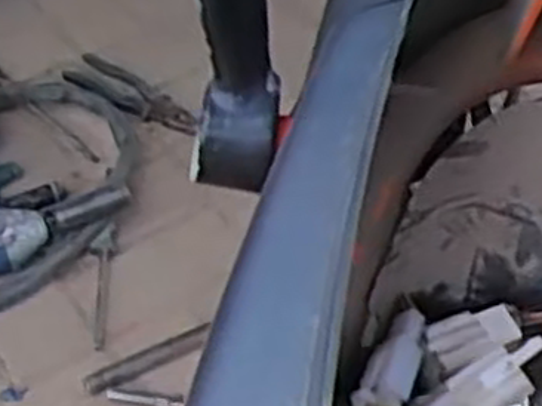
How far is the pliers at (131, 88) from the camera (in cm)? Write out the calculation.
Edge pixels: (67, 70), (192, 135)
Physical size parallel to the image plane ≈ 17.4 cm
Size in pixels = √((192 - 67)² + (135 - 70)²) = 141 px
Focal length ≈ 1080 px
Depth = focal length · physical size / size in pixels = 1080 · 17.4 / 141 = 133.3 cm
